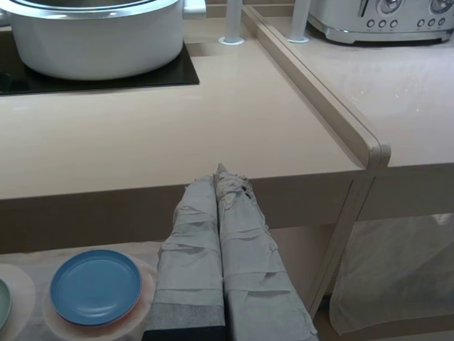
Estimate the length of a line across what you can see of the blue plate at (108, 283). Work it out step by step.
True span ≈ 18.7 cm
Endpoints: (52, 302), (139, 273)
Apparent span = √((139 − 52)² + (302 − 273)²) = 92 px
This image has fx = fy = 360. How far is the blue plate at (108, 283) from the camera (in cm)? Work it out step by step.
Distance = focal length × true span ÷ apparent span = 360 × 18.7 ÷ 92 = 73.2 cm
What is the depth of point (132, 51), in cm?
58.7
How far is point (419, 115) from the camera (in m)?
0.532
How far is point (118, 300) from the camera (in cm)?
75.2
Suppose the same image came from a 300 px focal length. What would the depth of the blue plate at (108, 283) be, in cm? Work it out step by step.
Distance = focal length × true span ÷ apparent span = 300 × 18.7 ÷ 92 = 61.0 cm
